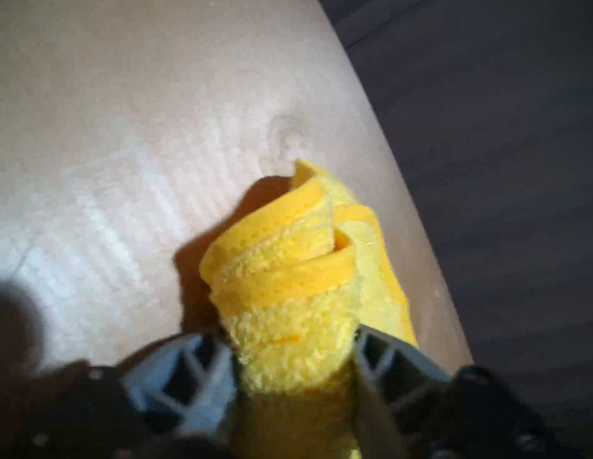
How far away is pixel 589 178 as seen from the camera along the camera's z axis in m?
0.646

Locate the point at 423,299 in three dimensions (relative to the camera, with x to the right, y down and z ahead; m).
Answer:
(0.120, 0.066, 0.281)

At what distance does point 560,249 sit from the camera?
74.7 cm

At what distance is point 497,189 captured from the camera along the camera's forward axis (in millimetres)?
773

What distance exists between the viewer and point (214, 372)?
0.079 m

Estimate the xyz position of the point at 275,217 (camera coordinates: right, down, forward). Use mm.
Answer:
(-7, -4, 95)

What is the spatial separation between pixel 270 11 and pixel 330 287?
0.201m

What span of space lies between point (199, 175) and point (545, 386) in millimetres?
1372

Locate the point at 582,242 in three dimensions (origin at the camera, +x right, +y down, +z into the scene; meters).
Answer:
(0.778, 0.032, 0.709)

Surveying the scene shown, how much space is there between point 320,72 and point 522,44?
0.693m

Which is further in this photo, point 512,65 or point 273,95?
point 512,65

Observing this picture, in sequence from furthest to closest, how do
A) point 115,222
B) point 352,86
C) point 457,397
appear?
point 352,86 > point 115,222 > point 457,397

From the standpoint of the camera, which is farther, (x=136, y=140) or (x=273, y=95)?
(x=273, y=95)

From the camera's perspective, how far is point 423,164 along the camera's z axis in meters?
0.835

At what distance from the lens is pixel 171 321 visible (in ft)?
0.309

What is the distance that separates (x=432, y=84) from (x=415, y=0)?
0.207 m

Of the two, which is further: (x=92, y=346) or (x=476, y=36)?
(x=476, y=36)

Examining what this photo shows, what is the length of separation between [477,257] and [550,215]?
0.233 m

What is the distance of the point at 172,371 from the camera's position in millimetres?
79

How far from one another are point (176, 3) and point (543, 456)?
0.667 feet

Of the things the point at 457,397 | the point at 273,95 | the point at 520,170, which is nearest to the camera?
the point at 457,397

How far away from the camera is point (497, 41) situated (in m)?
0.622

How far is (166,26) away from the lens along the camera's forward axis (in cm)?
12.2
